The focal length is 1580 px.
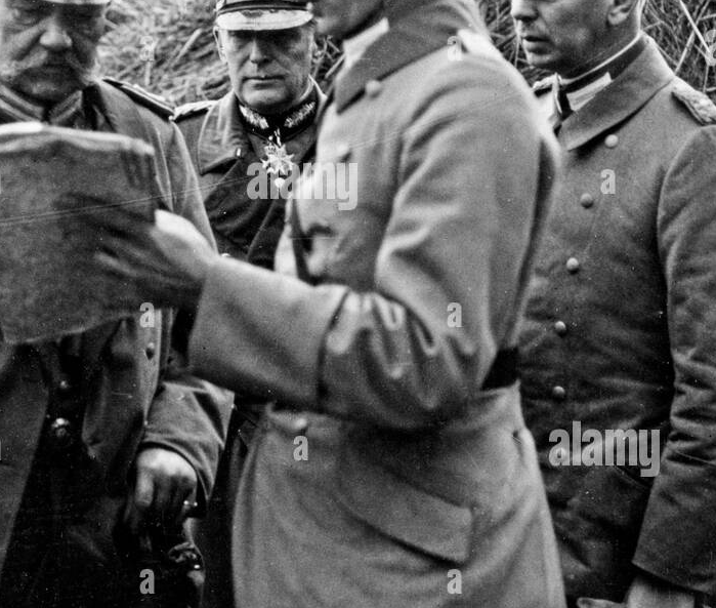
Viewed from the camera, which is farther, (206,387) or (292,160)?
(292,160)

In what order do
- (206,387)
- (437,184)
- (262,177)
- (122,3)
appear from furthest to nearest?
(122,3) > (262,177) > (206,387) > (437,184)

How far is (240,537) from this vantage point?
8.59 feet

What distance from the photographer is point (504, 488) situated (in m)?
2.48

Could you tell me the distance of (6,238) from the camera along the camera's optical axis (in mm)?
2302

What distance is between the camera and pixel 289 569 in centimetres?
250

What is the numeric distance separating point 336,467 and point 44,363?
75 centimetres

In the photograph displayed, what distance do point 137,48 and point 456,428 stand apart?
3231 mm

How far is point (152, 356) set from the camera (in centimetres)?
307

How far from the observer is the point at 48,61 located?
115 inches

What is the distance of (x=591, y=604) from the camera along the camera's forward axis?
3.19 metres

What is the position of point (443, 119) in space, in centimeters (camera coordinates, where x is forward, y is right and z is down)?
(227, 12, -27)

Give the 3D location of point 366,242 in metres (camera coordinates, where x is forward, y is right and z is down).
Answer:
(2.35, 0.01, -0.09)

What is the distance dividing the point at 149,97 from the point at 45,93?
0.28 meters

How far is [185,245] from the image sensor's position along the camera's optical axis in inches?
88.9

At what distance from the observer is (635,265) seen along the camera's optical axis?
3.24 m

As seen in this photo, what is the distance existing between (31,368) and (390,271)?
99cm

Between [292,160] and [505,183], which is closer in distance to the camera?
[505,183]

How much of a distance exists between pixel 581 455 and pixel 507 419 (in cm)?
78

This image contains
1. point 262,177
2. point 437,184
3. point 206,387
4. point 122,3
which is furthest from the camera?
point 122,3

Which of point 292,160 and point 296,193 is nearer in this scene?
point 296,193

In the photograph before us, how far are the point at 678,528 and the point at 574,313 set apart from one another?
475mm

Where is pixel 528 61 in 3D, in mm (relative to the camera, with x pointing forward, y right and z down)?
(3383, 364, -520)
